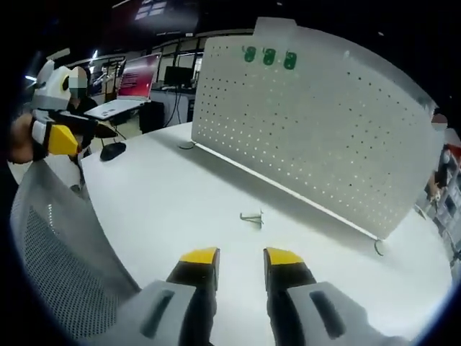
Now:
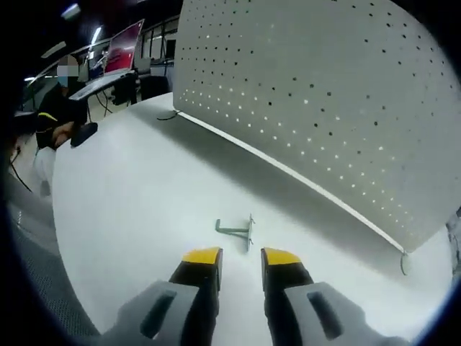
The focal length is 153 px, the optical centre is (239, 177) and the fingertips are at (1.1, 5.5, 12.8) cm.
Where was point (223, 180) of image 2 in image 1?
[239, 192]
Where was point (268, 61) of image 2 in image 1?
[269, 113]
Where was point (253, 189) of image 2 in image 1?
[260, 198]
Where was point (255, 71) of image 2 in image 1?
[258, 121]
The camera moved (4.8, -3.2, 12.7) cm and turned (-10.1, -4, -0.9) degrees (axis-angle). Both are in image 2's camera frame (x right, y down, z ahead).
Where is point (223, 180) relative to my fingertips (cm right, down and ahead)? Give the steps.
In image 1: (239, 192)
Lens distortion: small
With the camera's turn undone = (239, 192) rotated by (10.1, 4, 0.9) degrees = (250, 165)
Disparity in x = 250 - 223 = 27 px
Pixels from centre = 250 - 239 = 11 px
Depth = (focal length * move right - pixels from centre * move ahead) / disparity = (153 * 4.8 - 11 * 12.7) / 27 = (734.4 - 139.7) / 27 = 594.7 / 27 = 22.0 cm
Right of the camera = (x - centre x) * depth / focal length = (223 - 239) * 22.0 / 153 = -2.3 cm
Down from the camera = (y - centre y) * depth / focal length = (180 - 177) * 22.0 / 153 = 0.4 cm
From the fingertips = (right, down, depth) - fingertips = (-2.3, 0.4, 22.0) - (1.1, 5.5, 12.8) = (-3.4, -5.1, 9.2) cm
Between the fingers? no
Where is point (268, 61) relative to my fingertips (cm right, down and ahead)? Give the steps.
In image 1: (269, 113)
Lens distortion: too large to triangulate
Estimated depth ≈ 17.3 cm
Right of the camera ≈ 4.2 cm
Down from the camera ≈ -16.9 cm
From the fingertips = (right, down, depth) - fingertips = (4.2, -16.9, 17.3) - (1.1, 5.5, 12.8) = (3.1, -22.4, 4.5) cm
Between the fingers? no
